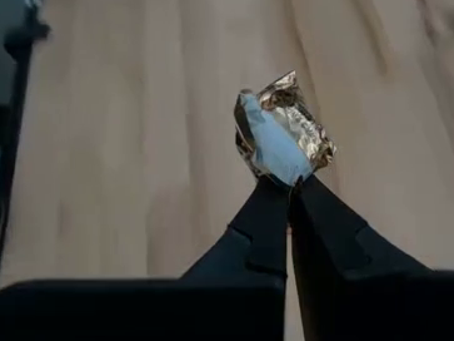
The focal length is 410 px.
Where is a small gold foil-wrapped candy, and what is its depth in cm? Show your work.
Location: (287, 148)
Edges: (241, 152), (310, 115)
Span in pixels = √((310 - 241)² + (152 - 115)²) = 78 px
True span ≈ 2.1 cm
Depth = focal length · true span / span in pixels = 410 · 2.1 / 78 = 11.0 cm
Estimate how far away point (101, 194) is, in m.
0.410
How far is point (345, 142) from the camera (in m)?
0.394
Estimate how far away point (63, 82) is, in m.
0.488
